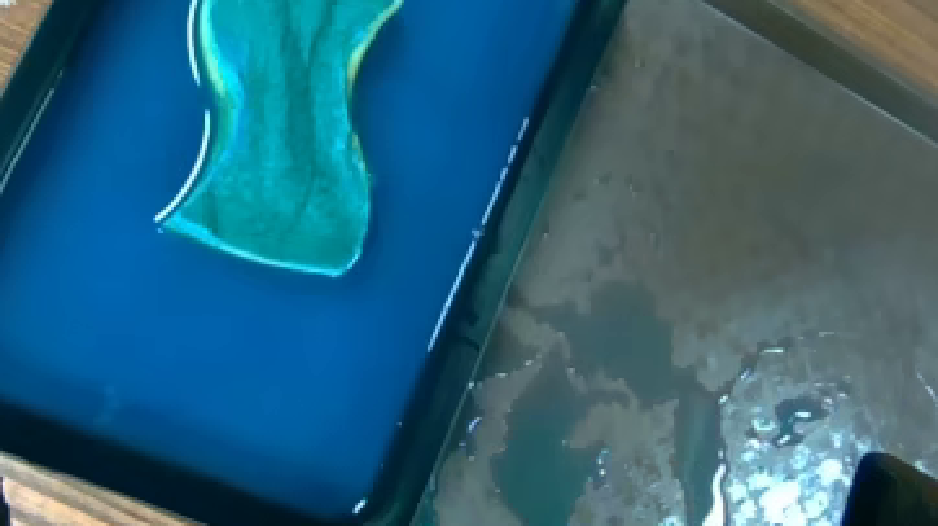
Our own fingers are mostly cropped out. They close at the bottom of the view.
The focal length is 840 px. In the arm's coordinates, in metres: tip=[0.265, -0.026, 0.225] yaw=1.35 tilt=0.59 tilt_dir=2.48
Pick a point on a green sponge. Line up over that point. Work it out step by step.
Green sponge: pixel (288, 11)
Spot straight below the gripper: (252, 331)
Error right in the picture: about 0.008 m
Error up in the picture: about 0.116 m
Picture right, in the arm's axes = (cos(yaw), sin(yaw)) = (cos(1.35), sin(1.35)) = (0.219, 0.976)
Picture up, in the arm's axes = (-sin(yaw), cos(yaw)) = (-0.976, 0.219)
Move = error right * picture right + error up * picture up = 0.008 * (0.219, 0.976) + 0.116 * (-0.976, 0.219) = (-0.111, 0.033) m
New position = tip + move = (0.265, -0.026) + (-0.111, 0.033) = (0.154, 0.007) m
Length of the move = sqrt((-0.111)^2 + 0.033^2) = 0.116 m
Lined up before moving (within 0.02 m)? 0.116 >= 0.02, so no
